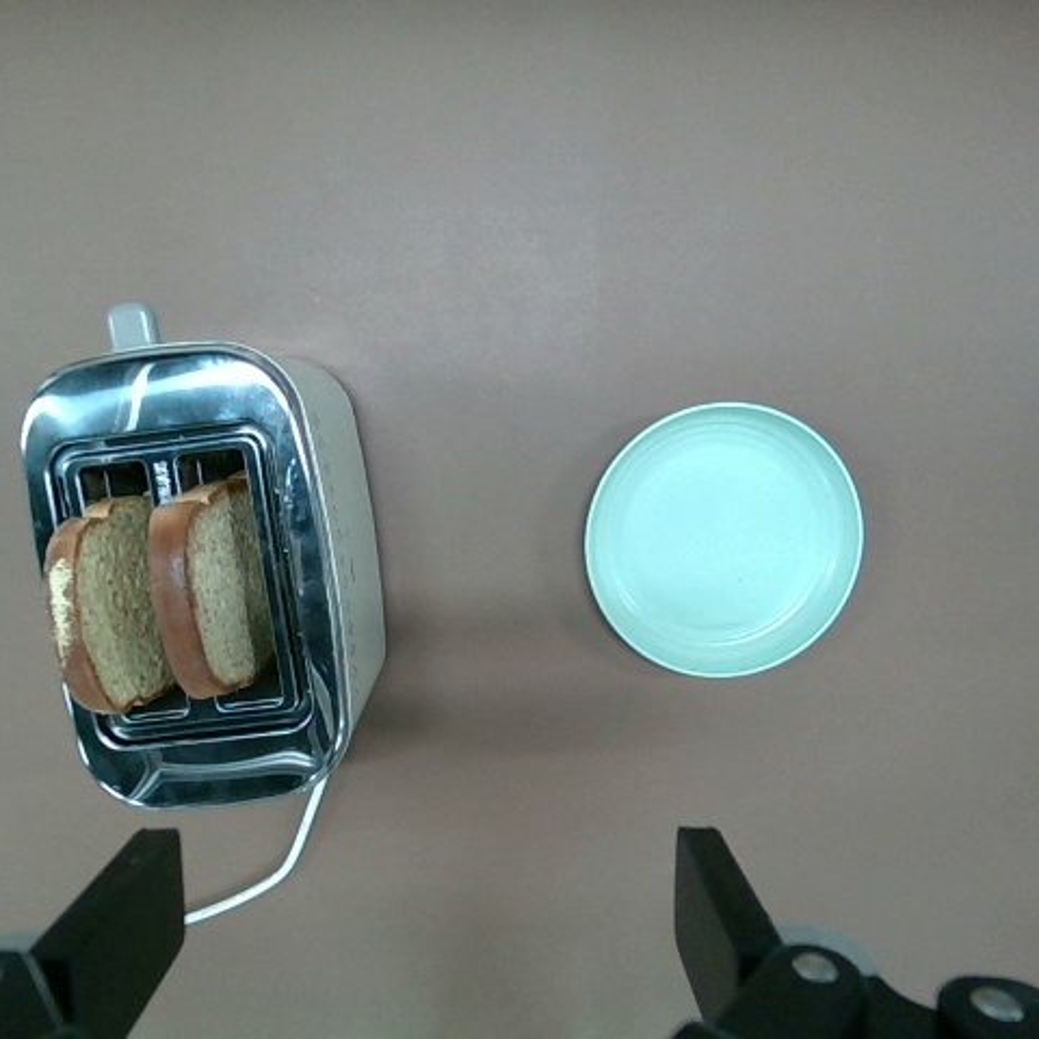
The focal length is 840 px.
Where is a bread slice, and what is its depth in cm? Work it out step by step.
Location: (211, 600)
Edge pixels: (192, 490), (225, 691)
Size in pixels = √((225 − 192)² + (691 − 490)²) = 204 px
Physical size ≈ 10.2 cm
Depth = focal length × physical size ÷ size in pixels = 840 × 10.2 ÷ 204 = 42.0 cm
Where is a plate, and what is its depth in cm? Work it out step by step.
Location: (726, 518)
Edge pixels: (585, 540), (862, 540)
Size in pixels = 862 − 585 = 277 px
Physical size ≈ 19.9 cm
Depth = focal length × physical size ÷ size in pixels = 840 × 19.9 ÷ 277 = 60.3 cm
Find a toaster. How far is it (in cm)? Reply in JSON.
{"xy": [154, 416], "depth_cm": 42.7}
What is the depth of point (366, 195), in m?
0.586
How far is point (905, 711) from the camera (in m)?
0.637
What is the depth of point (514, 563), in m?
0.623
